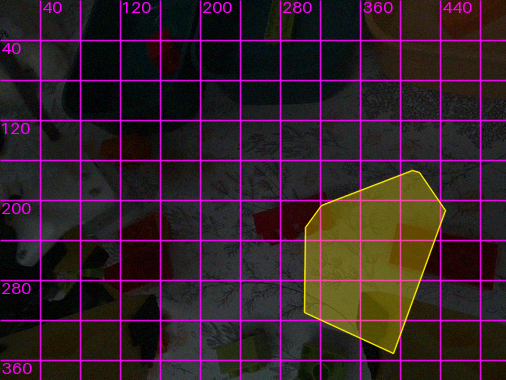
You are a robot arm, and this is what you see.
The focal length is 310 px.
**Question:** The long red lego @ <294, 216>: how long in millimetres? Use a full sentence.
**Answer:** The length of the long red lego @ <294, 216> is about 62 mm.

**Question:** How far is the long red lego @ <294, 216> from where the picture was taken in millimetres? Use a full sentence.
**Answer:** The long red lego @ <294, 216> lies at roughly 252 mm from the camera.

